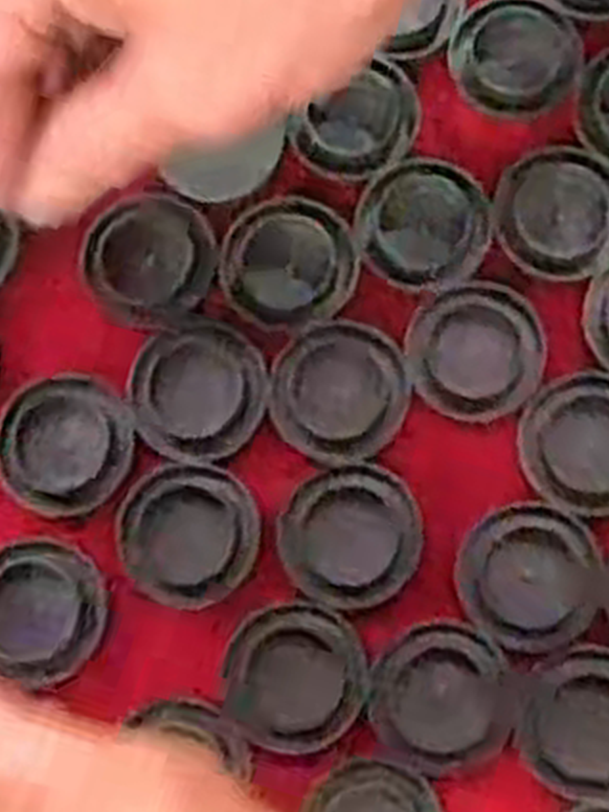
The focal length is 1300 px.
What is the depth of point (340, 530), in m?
0.301
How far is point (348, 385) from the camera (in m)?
0.306
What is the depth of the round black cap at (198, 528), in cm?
30.3
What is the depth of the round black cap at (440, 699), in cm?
29.6
